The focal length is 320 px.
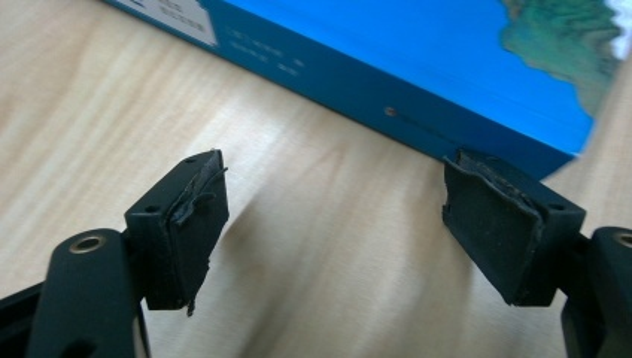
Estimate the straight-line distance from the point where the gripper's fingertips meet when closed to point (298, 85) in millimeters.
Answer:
33

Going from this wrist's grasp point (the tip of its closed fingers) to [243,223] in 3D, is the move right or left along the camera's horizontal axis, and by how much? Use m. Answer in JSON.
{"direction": "left", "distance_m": 0.028}

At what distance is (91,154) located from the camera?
0.393ft

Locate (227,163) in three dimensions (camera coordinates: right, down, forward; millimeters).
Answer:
(-32, -6, 115)

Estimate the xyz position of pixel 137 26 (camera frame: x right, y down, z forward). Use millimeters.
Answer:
(-81, -70, 146)

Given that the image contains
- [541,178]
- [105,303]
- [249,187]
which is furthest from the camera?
[249,187]

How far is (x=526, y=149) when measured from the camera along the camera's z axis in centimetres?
8.5

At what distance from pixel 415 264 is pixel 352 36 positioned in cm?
7.1

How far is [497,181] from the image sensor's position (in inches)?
2.96

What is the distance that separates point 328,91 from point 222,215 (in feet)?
0.18

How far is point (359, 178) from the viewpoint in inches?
4.35

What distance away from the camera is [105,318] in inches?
1.90

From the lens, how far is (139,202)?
0.07 meters

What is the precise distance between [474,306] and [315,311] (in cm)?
4.6

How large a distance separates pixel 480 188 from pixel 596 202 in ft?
0.18

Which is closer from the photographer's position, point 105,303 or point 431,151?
point 105,303

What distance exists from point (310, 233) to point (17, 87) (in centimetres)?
13.9

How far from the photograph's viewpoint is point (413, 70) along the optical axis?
0.294 ft

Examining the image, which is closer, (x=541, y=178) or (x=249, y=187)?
(x=541, y=178)

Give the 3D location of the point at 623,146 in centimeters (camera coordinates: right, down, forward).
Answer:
(10.5, -1.1, 11.0)

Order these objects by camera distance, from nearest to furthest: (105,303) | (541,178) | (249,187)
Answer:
1. (105,303)
2. (541,178)
3. (249,187)

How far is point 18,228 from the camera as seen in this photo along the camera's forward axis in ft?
0.36

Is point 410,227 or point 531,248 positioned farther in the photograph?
point 410,227

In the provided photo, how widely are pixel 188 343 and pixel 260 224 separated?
40mm

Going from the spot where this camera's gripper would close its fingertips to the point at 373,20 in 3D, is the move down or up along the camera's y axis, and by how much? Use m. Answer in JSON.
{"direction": "up", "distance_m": 0.044}

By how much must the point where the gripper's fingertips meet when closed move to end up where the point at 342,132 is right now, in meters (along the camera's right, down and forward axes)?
(0.005, -0.013, 0.010)

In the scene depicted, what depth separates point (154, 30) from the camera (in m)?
0.14
